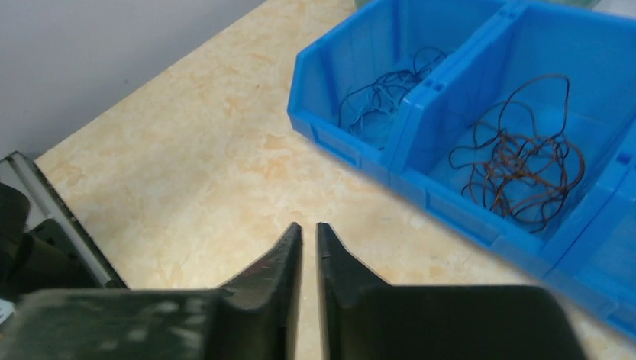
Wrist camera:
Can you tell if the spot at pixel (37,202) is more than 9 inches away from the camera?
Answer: Yep
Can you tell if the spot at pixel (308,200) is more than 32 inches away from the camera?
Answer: Nope
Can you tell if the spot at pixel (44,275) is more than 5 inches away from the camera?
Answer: Yep
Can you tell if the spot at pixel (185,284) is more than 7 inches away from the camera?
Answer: Yep
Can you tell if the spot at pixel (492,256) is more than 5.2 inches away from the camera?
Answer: Yep
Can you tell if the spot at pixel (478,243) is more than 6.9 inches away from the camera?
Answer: Yep
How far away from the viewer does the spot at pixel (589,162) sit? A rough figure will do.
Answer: ~13 inches
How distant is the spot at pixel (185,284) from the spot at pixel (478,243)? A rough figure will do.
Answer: ~12 inches
